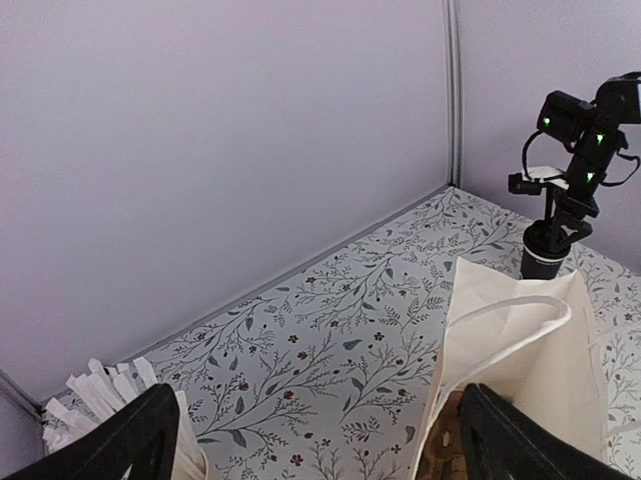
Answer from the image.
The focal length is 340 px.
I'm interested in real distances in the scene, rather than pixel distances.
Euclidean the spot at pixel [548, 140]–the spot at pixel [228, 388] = 81.6 centimetres
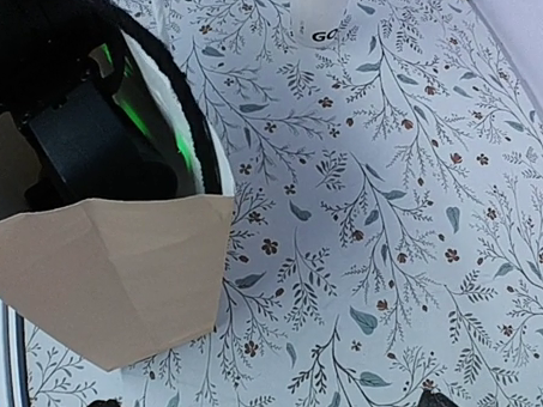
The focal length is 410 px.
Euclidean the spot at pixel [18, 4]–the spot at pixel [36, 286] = 13.5 centimetres
